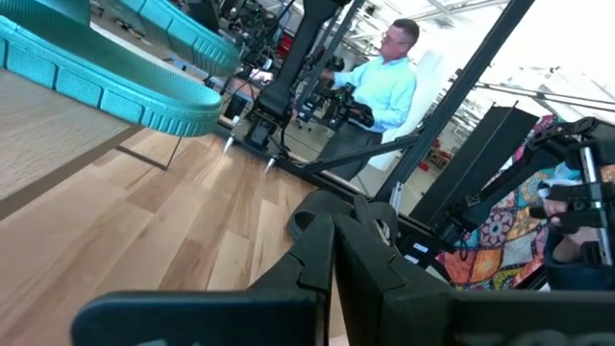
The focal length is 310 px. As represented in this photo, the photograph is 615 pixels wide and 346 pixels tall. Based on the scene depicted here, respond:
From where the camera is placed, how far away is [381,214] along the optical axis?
54.1 centimetres

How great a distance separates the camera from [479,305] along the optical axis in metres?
0.035

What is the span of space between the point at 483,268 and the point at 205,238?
9.214 feet

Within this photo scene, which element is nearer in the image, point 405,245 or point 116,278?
point 116,278

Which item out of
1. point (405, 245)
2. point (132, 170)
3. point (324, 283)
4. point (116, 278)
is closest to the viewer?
point (324, 283)

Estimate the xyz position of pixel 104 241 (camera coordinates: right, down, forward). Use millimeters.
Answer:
(-199, 64, 300)

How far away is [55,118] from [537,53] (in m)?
4.914

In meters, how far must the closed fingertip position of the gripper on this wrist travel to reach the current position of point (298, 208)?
0.424

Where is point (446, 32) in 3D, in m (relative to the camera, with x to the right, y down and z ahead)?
(1.934, -2.029, 4.365)

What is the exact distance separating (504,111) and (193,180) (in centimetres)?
330.0

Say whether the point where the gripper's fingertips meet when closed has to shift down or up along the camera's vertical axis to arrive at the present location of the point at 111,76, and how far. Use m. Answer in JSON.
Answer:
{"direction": "up", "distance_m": 0.080}

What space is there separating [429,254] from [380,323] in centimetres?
91.0

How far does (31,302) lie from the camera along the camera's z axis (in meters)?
0.221

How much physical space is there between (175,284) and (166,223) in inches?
3.70

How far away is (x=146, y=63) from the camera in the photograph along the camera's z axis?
0.248 m

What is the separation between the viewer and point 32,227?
272 mm

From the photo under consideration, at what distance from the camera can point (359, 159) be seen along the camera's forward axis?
78.6 centimetres

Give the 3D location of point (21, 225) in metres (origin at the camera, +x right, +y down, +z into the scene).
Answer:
(-0.251, 0.043, 0.269)

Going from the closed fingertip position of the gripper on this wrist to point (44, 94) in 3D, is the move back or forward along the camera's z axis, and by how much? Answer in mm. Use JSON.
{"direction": "forward", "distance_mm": 76}

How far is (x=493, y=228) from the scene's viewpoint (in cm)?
273.3

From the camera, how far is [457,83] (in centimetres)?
71.1

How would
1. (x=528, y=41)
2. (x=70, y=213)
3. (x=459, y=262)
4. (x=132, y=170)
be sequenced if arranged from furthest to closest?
(x=528, y=41) > (x=459, y=262) > (x=132, y=170) > (x=70, y=213)

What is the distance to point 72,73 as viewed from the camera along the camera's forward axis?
18.7cm

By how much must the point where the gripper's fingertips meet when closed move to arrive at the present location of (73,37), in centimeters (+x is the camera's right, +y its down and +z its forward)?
(-17.4, -11.5, 10.5)

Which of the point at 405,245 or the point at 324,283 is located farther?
the point at 405,245

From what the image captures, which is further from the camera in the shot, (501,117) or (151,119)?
(501,117)

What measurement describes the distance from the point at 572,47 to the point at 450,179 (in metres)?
2.037
